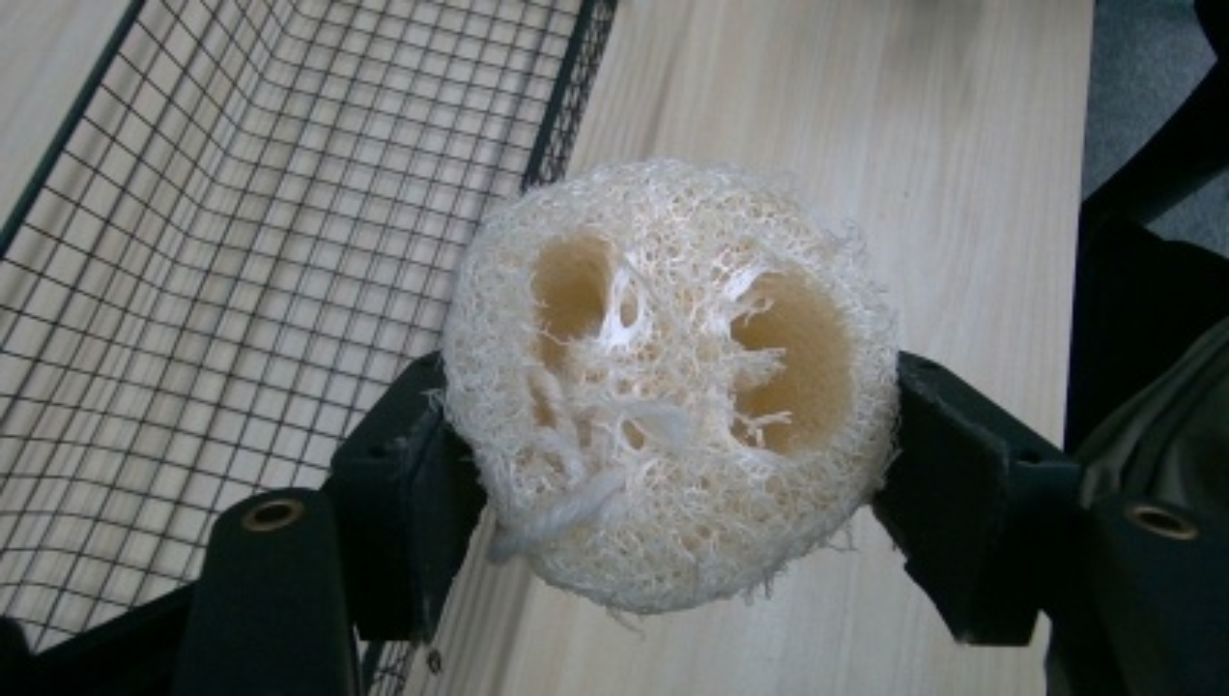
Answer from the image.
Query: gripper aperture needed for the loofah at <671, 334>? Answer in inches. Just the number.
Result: 2.3
